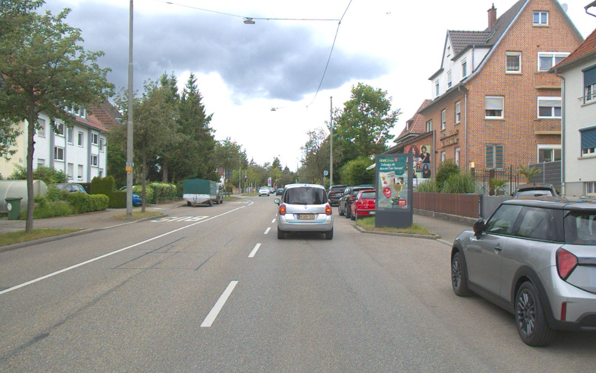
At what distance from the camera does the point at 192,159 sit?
61389mm

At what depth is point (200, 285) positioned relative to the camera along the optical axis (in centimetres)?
845

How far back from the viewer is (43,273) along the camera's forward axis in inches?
386

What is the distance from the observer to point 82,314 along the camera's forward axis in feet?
21.7

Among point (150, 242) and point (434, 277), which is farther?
point (150, 242)

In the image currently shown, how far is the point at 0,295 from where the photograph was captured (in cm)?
780

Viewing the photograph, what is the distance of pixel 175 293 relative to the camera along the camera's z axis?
7866 mm

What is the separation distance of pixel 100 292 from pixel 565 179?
1060 inches

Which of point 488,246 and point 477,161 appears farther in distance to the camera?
point 477,161

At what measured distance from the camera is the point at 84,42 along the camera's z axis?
17.6 metres

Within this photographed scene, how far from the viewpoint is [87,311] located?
6778mm

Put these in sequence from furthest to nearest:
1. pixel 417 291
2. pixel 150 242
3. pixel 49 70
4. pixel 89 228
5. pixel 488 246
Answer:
pixel 89 228, pixel 49 70, pixel 150 242, pixel 417 291, pixel 488 246

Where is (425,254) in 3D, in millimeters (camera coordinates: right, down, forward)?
(2958, 1514, 12748)

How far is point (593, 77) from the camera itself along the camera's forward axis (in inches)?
1050

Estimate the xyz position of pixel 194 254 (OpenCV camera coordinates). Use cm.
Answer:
(-231, 144, 1234)

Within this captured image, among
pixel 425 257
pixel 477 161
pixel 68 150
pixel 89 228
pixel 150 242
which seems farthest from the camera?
pixel 68 150

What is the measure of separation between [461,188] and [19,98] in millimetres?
18713

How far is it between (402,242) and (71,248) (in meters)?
8.75

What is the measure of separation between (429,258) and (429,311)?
5.33 meters

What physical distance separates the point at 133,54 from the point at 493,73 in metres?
23.1

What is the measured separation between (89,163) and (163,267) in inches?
1702

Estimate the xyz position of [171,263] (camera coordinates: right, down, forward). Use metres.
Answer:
(-2.49, 1.43, 10.91)

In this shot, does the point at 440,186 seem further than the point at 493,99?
No
